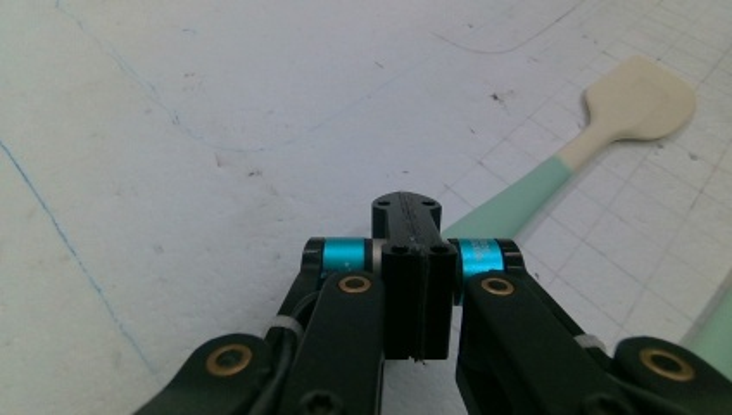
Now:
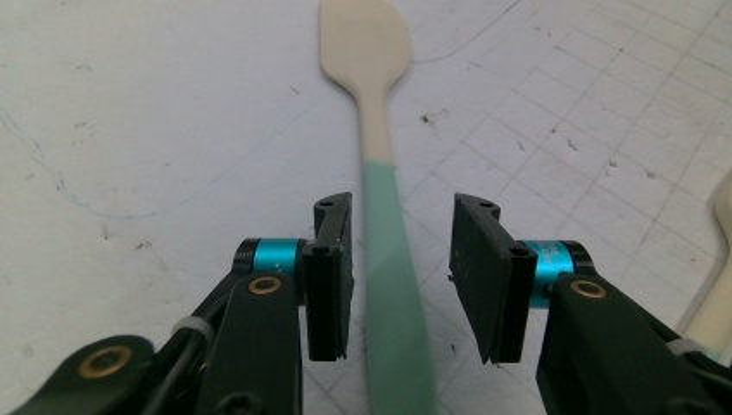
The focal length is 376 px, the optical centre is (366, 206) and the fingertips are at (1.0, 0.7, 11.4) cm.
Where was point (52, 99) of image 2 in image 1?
[163, 53]
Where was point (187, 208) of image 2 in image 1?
[291, 147]
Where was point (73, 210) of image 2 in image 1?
[188, 141]
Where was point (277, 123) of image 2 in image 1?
[366, 89]
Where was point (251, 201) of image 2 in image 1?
[349, 147]
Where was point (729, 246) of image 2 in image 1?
out of view
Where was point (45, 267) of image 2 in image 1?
[167, 183]
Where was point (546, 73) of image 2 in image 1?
[596, 71]
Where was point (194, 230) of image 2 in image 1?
[299, 166]
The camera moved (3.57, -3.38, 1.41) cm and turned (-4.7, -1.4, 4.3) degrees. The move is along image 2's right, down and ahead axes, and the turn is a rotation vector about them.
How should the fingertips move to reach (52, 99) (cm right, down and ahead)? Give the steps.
Match in image 1: (163, 53)
Lens distortion: small
Corrected for the turn = (163, 53) rotated by (4.7, 1.4, -4.3) degrees = (155, 34)
Parallax in x = 155 - 52 = 103 px
Pixels from centre = 155 - 366 = -211 px
Depth = (focal length · move right - pixels from centre · move ahead) / parallax = (376 · 3.57 - (-211) · 1.41) / 103 = (1342.32 - (-297.51)) / 103 = 1639.83 / 103 = 15.9 cm
Right of the camera = (x - centre x) · depth / focal length = (52 - 366) · 15.9 / 376 = -13.3 cm
Down from the camera = (y - centre y) · depth / focal length = (99 - 206) · 15.9 / 376 = -4.5 cm
From the fingertips = (right, down, depth) - fingertips = (-13.3, -4.5, 15.9) - (1.0, 0.7, 11.4) = (-14.3, -5.2, 4.5) cm
Between the fingers? no
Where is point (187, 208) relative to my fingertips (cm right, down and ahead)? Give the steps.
Match in image 1: (291, 147)
Lens distortion: small
Corrected for the turn = (291, 147) rotated by (4.7, 1.4, -4.3) degrees = (294, 121)
Parallax in x = 294 - 187 = 107 px
Pixels from centre = 294 - 366 = -72 px
Depth = (focal length · move right - pixels from centre · move ahead) / parallax = (376 · 3.57 - (-72) · 1.41) / 107 = (1342.32 - (-101.52)) / 107 = 1443.84 / 107 = 13.5 cm
Right of the camera = (x - centre x) · depth / focal length = (187 - 366) · 13.5 / 376 = -6.4 cm
Down from the camera = (y - centre y) · depth / focal length = (208 - 206) · 13.5 / 376 = 0.1 cm
From the fingertips = (right, down, depth) - fingertips = (-6.4, 0.1, 13.5) - (1.0, 0.7, 11.4) = (-7.4, -0.6, 2.1) cm
Between the fingers? no
